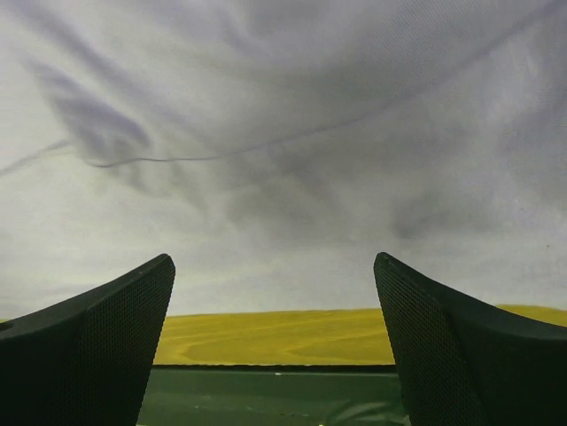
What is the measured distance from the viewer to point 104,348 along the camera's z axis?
0.306ft

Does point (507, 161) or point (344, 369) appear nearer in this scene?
point (507, 161)

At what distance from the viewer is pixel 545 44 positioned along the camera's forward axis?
0.348ft

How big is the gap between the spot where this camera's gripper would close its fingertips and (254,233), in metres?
0.040

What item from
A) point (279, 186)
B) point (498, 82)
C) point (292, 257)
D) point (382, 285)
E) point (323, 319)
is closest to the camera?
point (498, 82)

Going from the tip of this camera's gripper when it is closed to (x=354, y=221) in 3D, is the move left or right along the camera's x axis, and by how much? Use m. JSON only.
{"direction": "right", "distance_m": 0.039}

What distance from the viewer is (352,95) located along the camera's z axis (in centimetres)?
12.7

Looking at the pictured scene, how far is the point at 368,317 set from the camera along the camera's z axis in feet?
0.677

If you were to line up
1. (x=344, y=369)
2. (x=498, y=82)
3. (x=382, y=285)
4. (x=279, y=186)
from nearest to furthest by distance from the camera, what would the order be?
(x=498, y=82), (x=382, y=285), (x=279, y=186), (x=344, y=369)

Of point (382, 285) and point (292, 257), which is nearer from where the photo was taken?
point (382, 285)

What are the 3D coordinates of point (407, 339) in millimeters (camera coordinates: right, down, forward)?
(38, 39, 109)

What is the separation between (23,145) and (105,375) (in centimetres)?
16.0

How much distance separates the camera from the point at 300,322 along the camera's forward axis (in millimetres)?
227

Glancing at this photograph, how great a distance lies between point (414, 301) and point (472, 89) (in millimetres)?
74

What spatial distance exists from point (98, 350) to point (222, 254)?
0.115 m

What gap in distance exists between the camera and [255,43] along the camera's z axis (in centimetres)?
12.6

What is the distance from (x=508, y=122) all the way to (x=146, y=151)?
0.509 ft

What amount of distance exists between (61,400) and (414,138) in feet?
0.437

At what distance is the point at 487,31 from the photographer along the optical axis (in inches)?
4.16

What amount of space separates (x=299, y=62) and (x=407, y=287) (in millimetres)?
86

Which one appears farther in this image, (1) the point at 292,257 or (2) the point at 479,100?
(1) the point at 292,257

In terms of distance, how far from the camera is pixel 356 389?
0.257 m

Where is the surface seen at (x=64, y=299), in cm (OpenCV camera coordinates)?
(-18.9, 7.2, 29.3)

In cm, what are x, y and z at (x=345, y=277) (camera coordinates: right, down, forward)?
(3.2, 3.4, 19.0)

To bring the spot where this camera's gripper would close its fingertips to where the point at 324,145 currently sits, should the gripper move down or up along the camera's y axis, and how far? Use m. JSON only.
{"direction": "up", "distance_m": 0.048}

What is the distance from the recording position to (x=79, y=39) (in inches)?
5.68

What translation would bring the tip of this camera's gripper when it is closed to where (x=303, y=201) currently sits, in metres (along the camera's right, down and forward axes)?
(0.014, -0.026, 0.016)
